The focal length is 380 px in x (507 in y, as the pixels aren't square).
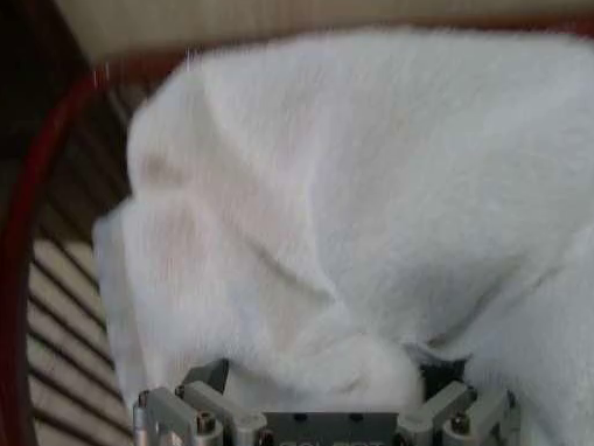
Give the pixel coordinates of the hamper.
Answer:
[11,345]

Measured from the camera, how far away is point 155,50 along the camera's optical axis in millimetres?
257

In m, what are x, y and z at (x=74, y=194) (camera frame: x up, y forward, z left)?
(0.015, 0.259, 0.153)

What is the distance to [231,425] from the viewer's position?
0.410 feet

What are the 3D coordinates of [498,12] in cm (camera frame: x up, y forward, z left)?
(8.4, 20.1, -10.7)

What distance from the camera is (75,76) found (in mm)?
273

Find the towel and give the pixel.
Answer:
(390,192)

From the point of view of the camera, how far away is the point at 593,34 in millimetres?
191

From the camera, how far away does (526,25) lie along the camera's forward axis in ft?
0.657

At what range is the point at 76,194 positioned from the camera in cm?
26.1

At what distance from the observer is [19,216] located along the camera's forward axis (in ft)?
0.736

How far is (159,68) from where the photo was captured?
0.251 m
